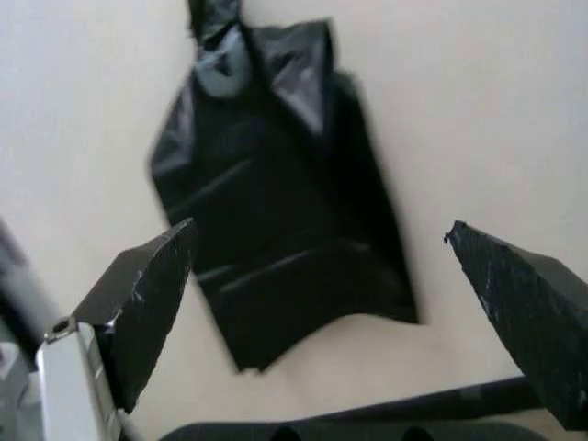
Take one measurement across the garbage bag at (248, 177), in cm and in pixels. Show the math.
True size ≈ 28.5 cm
Endpoints: (163, 203), (370, 141)
Size in pixels = √((370 - 163)² + (203 - 141)²) = 216 px
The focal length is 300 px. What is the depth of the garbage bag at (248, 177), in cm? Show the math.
Depth = focal length × true size / size in pixels = 300 × 28.5 / 216 = 39.6 cm
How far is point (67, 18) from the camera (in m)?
0.46
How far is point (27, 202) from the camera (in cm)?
60.3
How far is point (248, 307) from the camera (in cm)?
46.9
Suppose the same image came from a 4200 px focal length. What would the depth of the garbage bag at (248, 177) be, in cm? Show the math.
Depth = focal length × true size / size in pixels = 4200 × 28.5 / 216 = 554.2 cm
